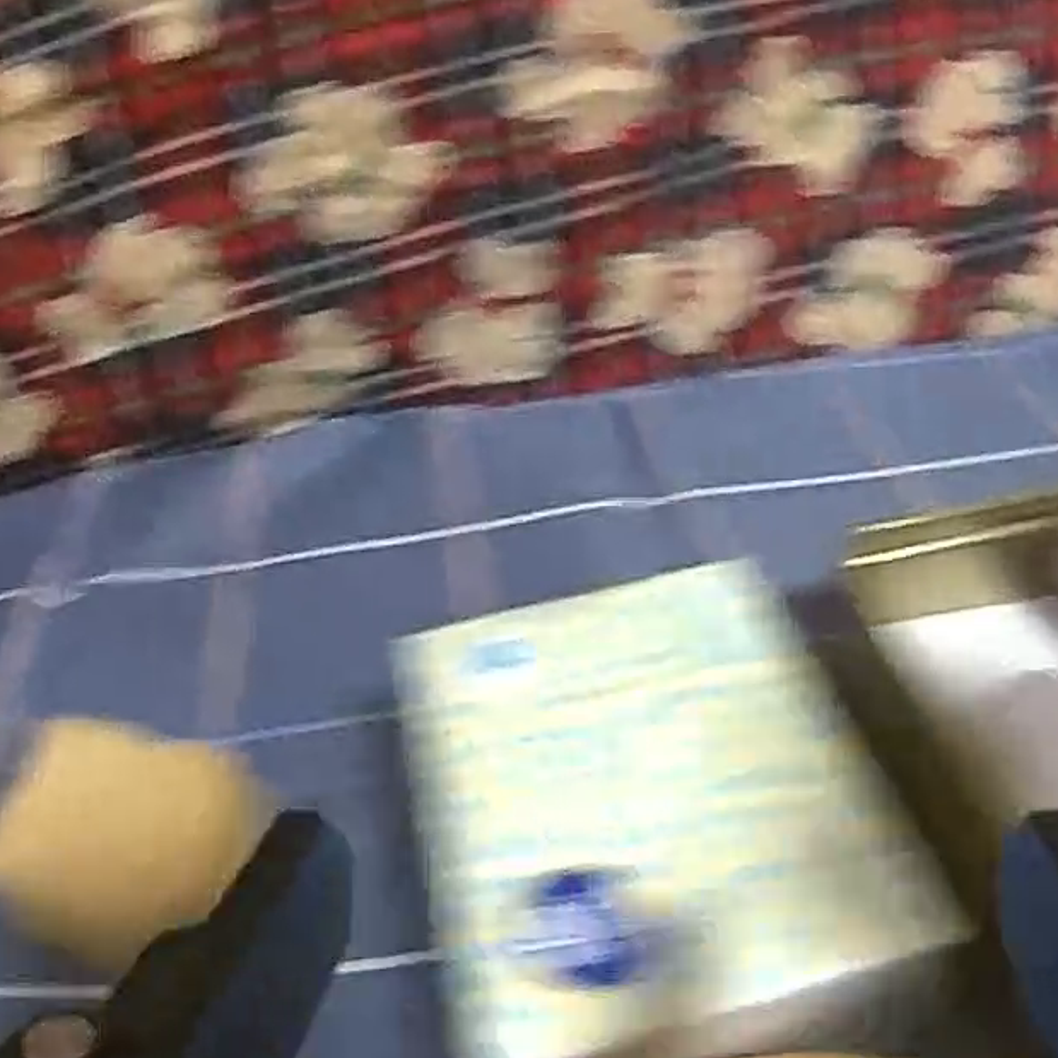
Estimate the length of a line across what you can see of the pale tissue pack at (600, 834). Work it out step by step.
Real span ≈ 9.9 cm
Edges: (426, 888), (869, 753)
Apparent span = √((869 - 426)² + (888 - 753)²) = 463 px
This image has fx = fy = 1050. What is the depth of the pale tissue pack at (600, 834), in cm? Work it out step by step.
Distance from the camera = focal length · real span / apparent span = 1050 · 9.9 / 463 = 22.5 cm
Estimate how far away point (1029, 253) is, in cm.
51.0
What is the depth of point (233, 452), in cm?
43.3
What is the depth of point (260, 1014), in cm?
8.6
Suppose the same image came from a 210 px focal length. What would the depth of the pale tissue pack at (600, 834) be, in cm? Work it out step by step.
Distance from the camera = focal length · real span / apparent span = 210 · 9.9 / 463 = 4.5 cm
